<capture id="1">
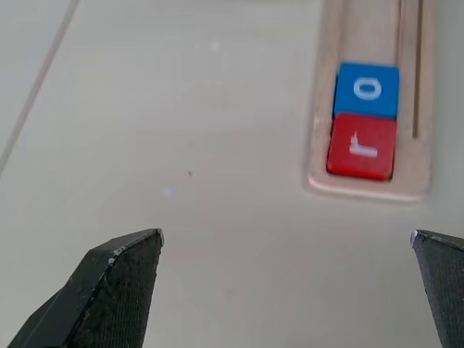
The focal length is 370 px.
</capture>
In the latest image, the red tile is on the right.
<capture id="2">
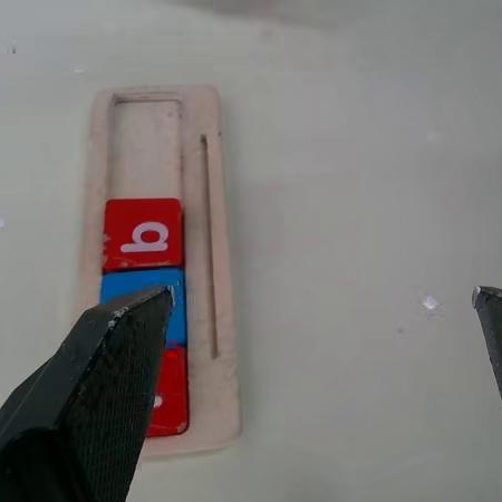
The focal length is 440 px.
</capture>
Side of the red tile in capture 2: left.
